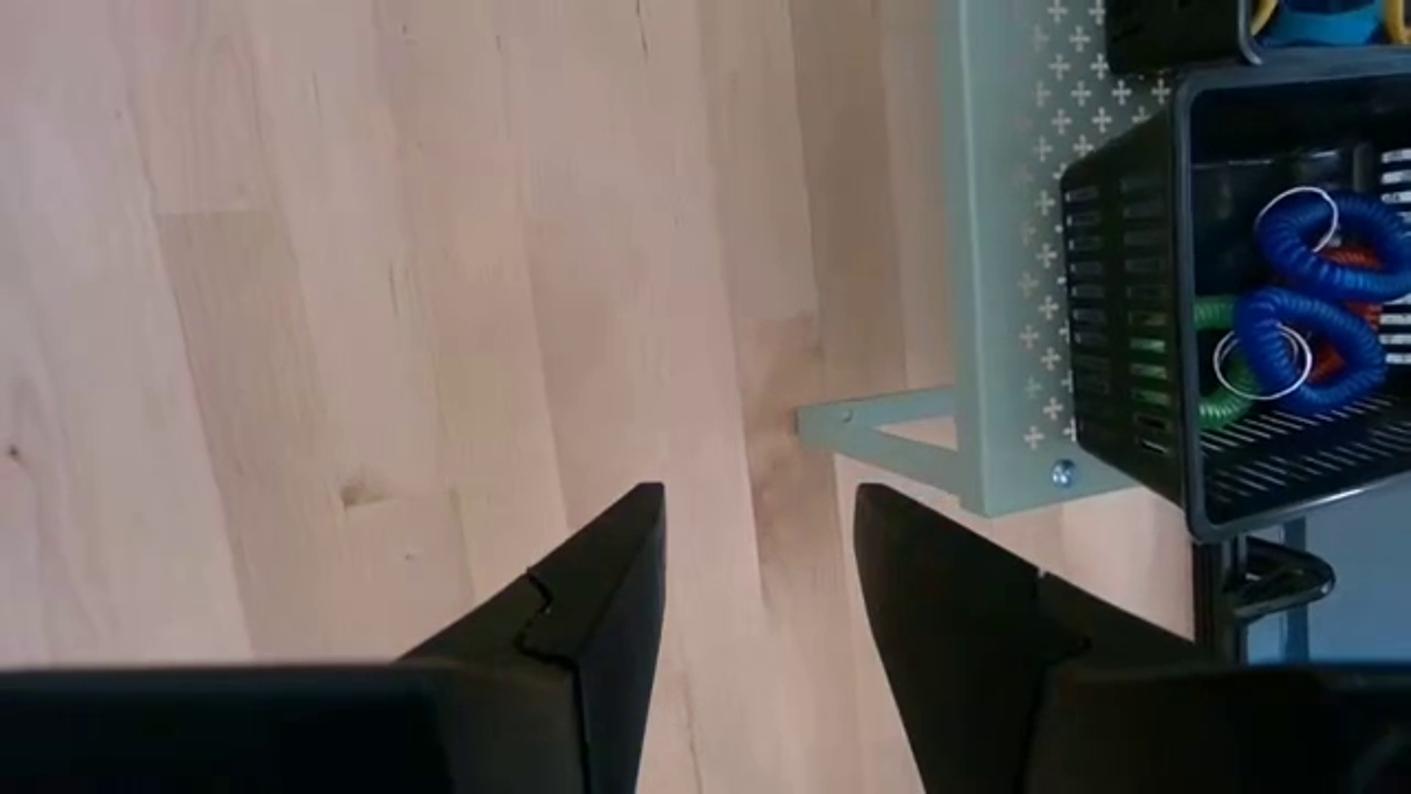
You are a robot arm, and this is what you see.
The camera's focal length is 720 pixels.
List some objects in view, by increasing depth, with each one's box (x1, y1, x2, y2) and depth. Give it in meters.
black plastic basket: [1063, 60, 1411, 540], 0.171 m
grey metal shelf: [798, 0, 1168, 516], 0.212 m
blue coiled wristband: [1235, 287, 1387, 415], 0.220 m
blue coiled wristband: [1257, 192, 1411, 302], 0.226 m
green coiled wristband: [1193, 296, 1259, 430], 0.228 m

